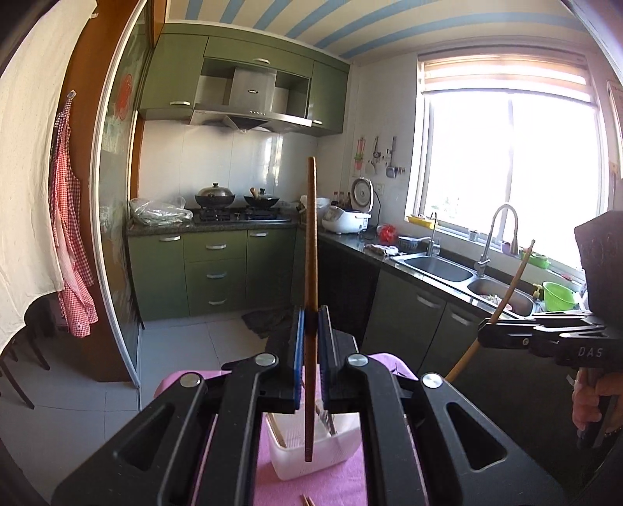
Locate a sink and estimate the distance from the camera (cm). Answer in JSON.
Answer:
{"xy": [440, 267], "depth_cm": 125.4}

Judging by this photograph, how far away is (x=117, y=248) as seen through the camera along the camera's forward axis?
1084 millimetres

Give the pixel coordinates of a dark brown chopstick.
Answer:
(310, 240)

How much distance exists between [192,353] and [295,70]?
2.317 metres

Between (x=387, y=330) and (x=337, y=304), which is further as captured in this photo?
(x=337, y=304)

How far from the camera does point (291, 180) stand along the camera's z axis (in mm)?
2303

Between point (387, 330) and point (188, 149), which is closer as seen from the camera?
point (387, 330)

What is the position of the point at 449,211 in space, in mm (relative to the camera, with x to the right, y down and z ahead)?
(980, -302, 1458)

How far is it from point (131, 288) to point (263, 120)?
5.240 feet

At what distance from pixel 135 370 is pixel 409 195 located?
7.081 feet

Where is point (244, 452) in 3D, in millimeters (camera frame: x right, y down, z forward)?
(-15, 46, 40)

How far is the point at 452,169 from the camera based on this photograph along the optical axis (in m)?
1.384

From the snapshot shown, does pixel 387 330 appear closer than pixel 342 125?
Yes

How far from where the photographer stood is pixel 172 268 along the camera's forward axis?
1.468 metres

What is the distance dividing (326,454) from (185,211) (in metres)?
1.694

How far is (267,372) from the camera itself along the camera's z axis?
7.4cm

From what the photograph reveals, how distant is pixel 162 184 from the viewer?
1.679 metres

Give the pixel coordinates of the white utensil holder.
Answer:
(312, 455)

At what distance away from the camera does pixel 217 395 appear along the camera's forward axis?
65mm

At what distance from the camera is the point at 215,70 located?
1437mm

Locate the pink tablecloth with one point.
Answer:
(322, 486)
